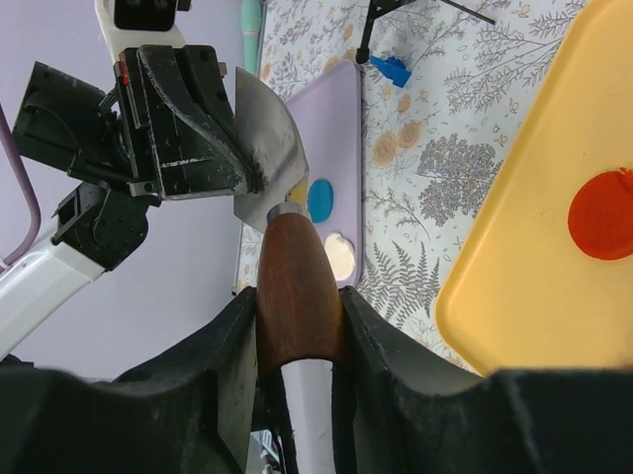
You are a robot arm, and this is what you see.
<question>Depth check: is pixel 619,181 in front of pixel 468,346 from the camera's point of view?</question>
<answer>yes</answer>
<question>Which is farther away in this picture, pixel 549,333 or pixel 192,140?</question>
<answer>pixel 549,333</answer>
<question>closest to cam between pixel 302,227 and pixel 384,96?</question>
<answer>pixel 302,227</answer>
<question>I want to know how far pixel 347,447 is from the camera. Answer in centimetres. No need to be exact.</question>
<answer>10 cm</answer>
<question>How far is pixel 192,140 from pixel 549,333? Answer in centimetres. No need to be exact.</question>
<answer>30 cm</answer>
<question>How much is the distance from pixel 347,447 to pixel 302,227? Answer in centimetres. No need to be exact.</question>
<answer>8 cm</answer>
